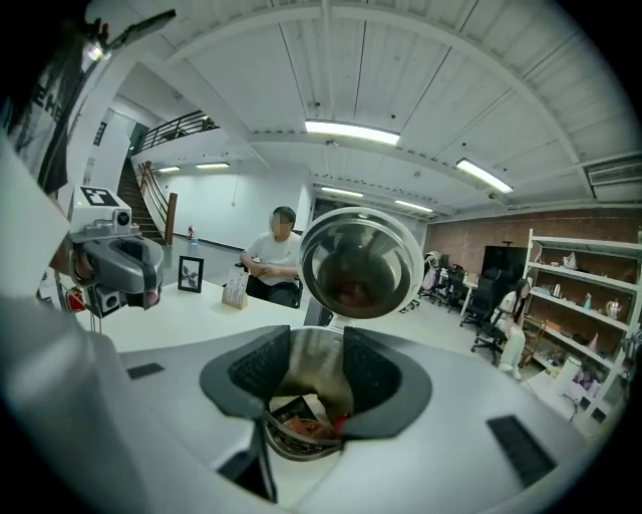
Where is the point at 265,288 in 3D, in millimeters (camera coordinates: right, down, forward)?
(-438, 283, 1172)

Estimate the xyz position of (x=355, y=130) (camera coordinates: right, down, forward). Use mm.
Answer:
(444, -1512, 1511)

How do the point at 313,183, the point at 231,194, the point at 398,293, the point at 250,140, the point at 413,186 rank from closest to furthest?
the point at 398,293
the point at 250,140
the point at 413,186
the point at 231,194
the point at 313,183

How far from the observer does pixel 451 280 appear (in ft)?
9.32

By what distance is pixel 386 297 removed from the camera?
0.476 feet

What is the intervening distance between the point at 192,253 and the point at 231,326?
38.6 cm

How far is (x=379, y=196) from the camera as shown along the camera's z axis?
454.7cm

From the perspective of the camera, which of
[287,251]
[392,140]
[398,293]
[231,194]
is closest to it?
[398,293]

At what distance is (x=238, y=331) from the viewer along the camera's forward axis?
1.386 feet

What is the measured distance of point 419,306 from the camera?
2.95m

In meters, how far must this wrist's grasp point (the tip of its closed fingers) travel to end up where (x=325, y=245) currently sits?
0.08

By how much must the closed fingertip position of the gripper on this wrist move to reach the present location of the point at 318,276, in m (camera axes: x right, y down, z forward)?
(0.006, -0.028, 0.058)

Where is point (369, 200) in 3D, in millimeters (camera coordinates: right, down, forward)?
(1672, -1779, 4708)

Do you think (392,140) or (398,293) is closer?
(398,293)

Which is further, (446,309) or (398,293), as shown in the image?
(446,309)

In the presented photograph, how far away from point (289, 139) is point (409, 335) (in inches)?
149.26

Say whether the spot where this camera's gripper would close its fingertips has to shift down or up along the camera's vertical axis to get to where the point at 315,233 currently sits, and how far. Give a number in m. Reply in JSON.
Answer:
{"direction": "up", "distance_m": 0.073}

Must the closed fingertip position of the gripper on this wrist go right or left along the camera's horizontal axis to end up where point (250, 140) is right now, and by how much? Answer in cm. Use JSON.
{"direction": "left", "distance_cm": 134.1}

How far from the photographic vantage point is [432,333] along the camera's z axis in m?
1.89

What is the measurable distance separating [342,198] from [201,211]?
471.2cm

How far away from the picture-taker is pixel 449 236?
387.8 centimetres

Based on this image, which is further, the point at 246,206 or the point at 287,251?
the point at 246,206

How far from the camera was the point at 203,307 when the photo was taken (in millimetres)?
479

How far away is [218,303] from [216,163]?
4434mm

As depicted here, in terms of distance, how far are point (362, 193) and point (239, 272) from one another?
4.14 meters

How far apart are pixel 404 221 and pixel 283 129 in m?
4.69

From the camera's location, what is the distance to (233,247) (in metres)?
4.10
